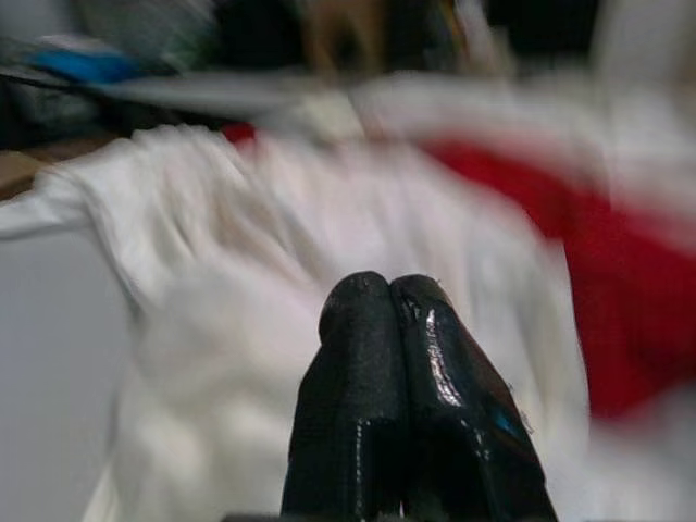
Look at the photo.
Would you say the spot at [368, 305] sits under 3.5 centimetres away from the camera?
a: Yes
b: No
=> b: No
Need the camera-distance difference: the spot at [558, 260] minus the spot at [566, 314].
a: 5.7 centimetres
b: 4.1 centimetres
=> b: 4.1 centimetres
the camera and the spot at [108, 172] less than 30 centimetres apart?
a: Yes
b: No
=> b: No
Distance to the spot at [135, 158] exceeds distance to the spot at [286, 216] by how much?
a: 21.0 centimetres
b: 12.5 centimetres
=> a: 21.0 centimetres
